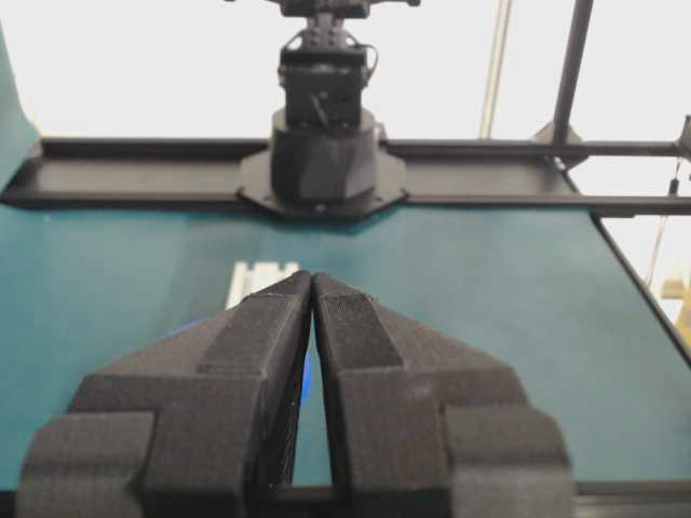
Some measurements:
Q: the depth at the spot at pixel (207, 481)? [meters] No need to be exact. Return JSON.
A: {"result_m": 0.07}
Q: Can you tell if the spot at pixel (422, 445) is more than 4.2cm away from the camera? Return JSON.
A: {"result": true}
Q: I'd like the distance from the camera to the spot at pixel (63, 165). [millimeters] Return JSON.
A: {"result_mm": 961}
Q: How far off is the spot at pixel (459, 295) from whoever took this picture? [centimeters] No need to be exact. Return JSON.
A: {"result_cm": 70}
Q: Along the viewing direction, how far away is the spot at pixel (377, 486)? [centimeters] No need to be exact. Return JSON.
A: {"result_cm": 8}
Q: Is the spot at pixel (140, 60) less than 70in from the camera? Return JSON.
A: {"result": true}
